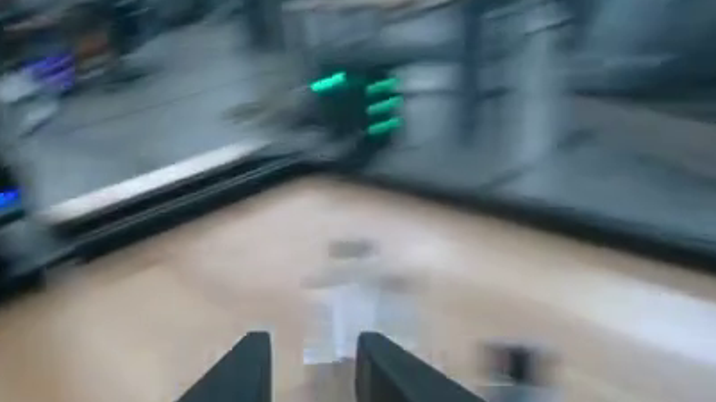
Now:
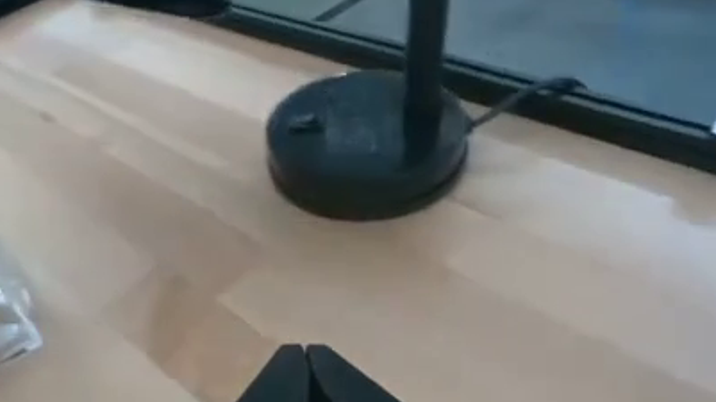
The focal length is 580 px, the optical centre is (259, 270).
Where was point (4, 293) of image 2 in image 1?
out of view
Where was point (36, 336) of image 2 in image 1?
out of view
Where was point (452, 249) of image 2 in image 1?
out of view
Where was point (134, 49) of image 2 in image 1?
[425, 268]
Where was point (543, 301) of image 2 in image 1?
out of view
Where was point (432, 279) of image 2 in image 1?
out of view
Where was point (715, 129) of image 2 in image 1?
out of view
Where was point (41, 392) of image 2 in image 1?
out of view
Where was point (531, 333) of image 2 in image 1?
out of view
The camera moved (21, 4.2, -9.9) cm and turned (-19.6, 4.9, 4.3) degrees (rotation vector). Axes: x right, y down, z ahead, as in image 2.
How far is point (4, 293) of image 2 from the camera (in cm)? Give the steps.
In image 1: out of view, so can't triangulate
Estimated depth ≈ 34.7 cm
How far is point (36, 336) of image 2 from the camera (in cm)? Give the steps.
In image 1: out of view, so can't triangulate
Estimated depth ≈ 32.0 cm
